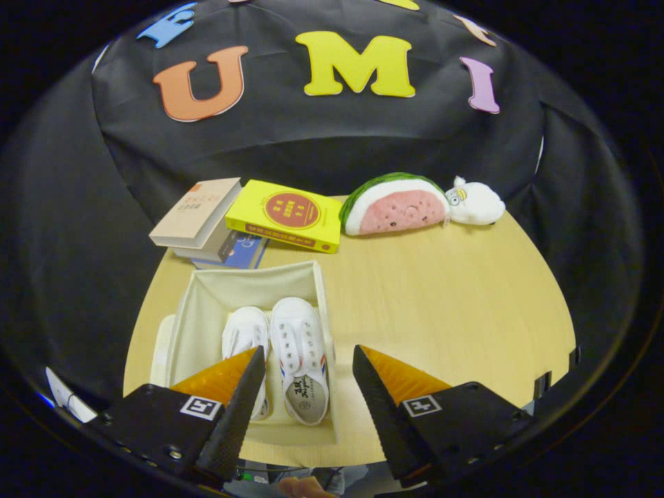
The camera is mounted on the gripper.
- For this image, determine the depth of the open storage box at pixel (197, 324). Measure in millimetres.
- ~252 mm
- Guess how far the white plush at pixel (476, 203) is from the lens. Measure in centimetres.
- ~51.1 cm
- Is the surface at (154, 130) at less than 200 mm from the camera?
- No
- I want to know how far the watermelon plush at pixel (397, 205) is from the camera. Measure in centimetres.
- ~49.0 cm
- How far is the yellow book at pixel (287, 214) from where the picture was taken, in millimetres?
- ~505 mm
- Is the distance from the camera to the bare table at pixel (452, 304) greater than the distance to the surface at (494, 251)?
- No
